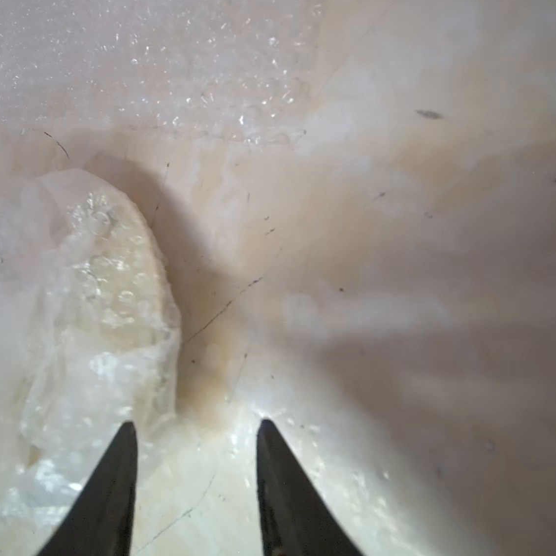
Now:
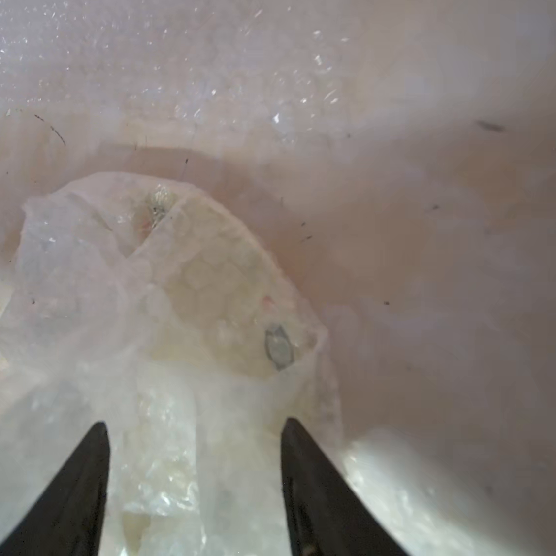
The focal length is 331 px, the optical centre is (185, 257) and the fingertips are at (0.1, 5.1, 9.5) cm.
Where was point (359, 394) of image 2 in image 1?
[317, 378]
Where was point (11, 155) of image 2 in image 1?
[24, 169]
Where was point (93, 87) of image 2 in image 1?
[89, 103]
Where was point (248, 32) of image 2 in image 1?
[216, 44]
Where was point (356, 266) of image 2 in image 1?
[313, 255]
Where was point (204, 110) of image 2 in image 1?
[181, 117]
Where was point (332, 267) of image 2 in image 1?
[292, 257]
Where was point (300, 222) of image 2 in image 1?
[264, 217]
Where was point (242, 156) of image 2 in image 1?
[215, 157]
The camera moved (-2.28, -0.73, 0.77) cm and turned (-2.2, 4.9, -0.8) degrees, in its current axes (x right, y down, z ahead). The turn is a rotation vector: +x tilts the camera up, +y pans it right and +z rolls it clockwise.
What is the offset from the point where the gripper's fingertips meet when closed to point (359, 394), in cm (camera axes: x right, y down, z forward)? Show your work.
Same point in image 1: (317, 378)
Lens distortion: small
Corrected for the turn = (317, 378) rotated by (2.2, -4.9, 0.8) degrees = (282, 362)
Disparity in x = 282 − 359 = -77 px
Pixels from centre = 282 − 185 = 97 px
Depth = (focal length × move right − pixels from centre × move ahead) ÷ disparity = (331 × (-2.28) − 97 × 0.77) ÷ (-77) = (-754.68 − 74.69) ÷ (-77) = -829.37 ÷ (-77) = 10.8 cm
Right of the camera ≈ 5.7 cm
Down from the camera ≈ 4.2 cm
From the fingertips = (right, down, depth) − fingertips = (5.7, 4.2, 10.8) − (0.1, 5.1, 9.5) = (5.6, -0.9, 1.3) cm
Between the fingers? no
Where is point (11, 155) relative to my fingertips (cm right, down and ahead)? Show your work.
Same point in image 1: (24, 169)
Lens distortion: small
Corrected for the turn = (24, 169) rotated by (2.2, -4.9, 0.8) degrees = (-13, 148)
Disparity in x = -13 − 11 = -24 px
Pixels from centre = -13 − 185 = -198 px
Depth = (focal length × move right − pixels from centre × move ahead) ÷ disparity = (331 × (-2.28) − (-198) × 0.77) ÷ (-24) = (-754.68 − (-152.46)) ÷ (-24) = -602.22 ÷ (-24) = 25.1 cm
Right of the camera ≈ -13.2 cm
Down from the camera ≈ -7.3 cm
From the fingertips = (right, down, depth) − fingertips = (-13.2, -7.3, 25.1) − (0.1, 5.1, 9.5) = (-13.3, -12.4, 15.6) cm
Between the fingers? no
